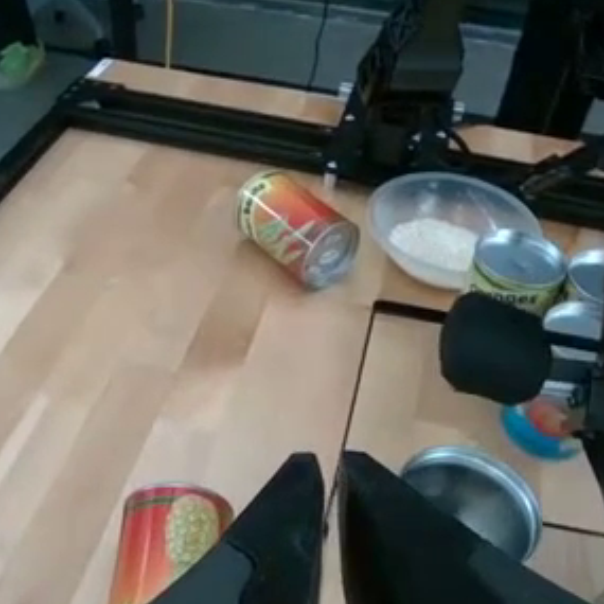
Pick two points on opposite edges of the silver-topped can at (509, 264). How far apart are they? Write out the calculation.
True size ≈ 6.5 cm
Edge pixels: (474, 251), (560, 283)
Apparent size = √((560 - 474)² + (283 - 251)²) = 92 px
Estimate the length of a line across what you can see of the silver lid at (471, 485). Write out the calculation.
True size ≈ 6.1 cm
Edge pixels: (424, 452), (538, 532)
Apparent size = √((538 - 424)² + (532 - 452)²) = 139 px
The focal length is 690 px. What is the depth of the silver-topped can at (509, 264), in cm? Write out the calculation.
Distance = focal length × true size / apparent size = 690 × 6.5 / 92 = 48.8 cm
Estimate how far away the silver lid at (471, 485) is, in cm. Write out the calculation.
Distance = focal length × true size / apparent size = 690 × 6.1 / 139 = 30.3 cm
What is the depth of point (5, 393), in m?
0.518
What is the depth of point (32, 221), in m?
0.662
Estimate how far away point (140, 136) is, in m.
0.773
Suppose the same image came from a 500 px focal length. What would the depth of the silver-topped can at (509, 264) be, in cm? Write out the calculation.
Distance = focal length × true size / apparent size = 500 × 6.5 / 92 = 35.3 cm
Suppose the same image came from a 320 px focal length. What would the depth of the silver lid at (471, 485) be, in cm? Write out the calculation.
Distance = focal length × true size / apparent size = 320 × 6.1 / 139 = 14.0 cm
